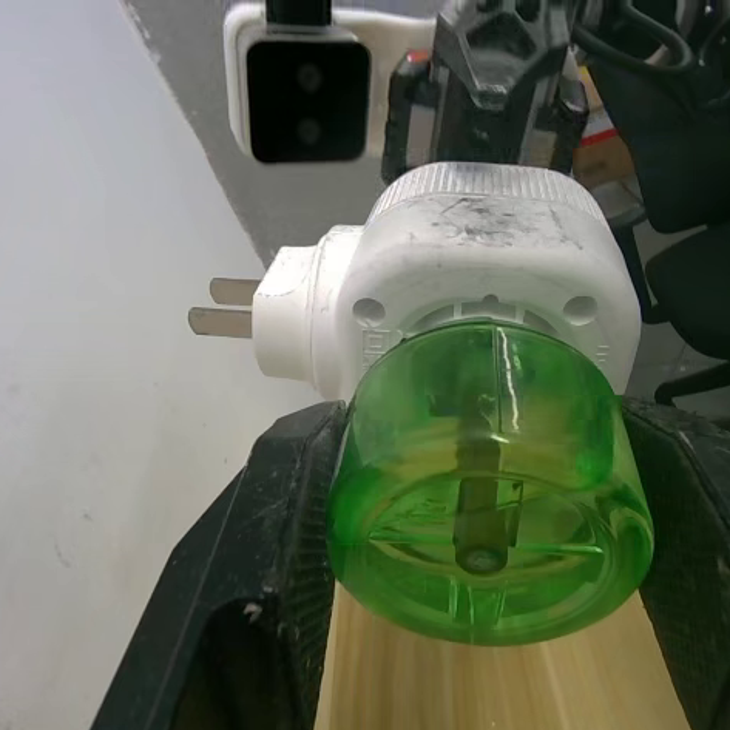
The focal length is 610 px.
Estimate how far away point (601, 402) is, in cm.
8.2
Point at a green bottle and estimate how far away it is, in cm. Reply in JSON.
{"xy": [491, 517], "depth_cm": 7.6}
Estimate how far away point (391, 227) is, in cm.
10.1
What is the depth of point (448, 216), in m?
0.101
